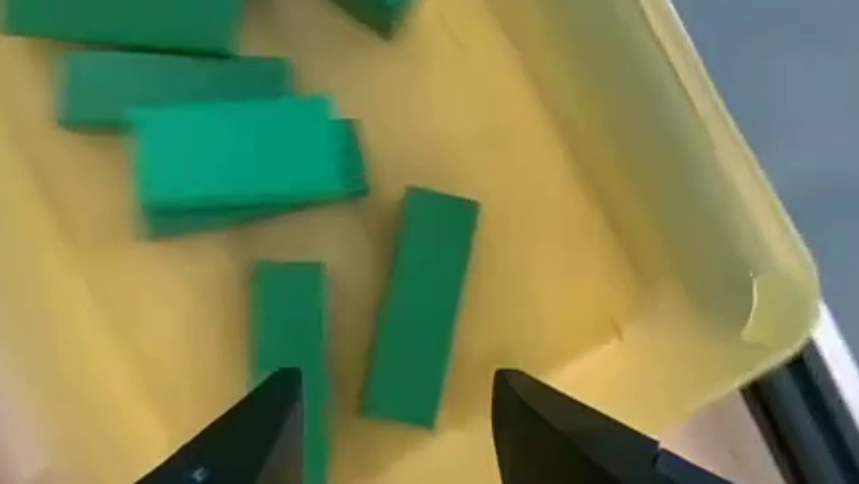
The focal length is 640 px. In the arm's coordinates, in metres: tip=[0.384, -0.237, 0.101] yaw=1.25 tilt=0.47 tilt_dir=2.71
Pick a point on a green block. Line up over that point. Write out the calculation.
Green block: pixel (409, 364)
Where the gripper would land: (371, 375)
Error right in the picture ≈ 0.013 m
Error up in the picture ≈ 0.003 m
Picture right, in the arm's axes = (cos(yaw), sin(yaw)) = (cos(1.25), sin(1.25)) = (0.315, 0.949)
Picture up, in the arm's axes = (-sin(yaw), cos(yaw)) = (-0.949, 0.315)
Move = error right · picture right + error up · picture up = 0.013 · (0.315, 0.949) + 0.003 · (-0.949, 0.315) = (0.001, 0.013) m
New position = tip + move = (0.384, -0.237) + (0.001, 0.013) = (0.385, -0.224) m
Length of the move = √(0.001² + 0.013²) = 0.013 m
Already lined up (within 0.02 m)? 0.013 < 0.02, so yes
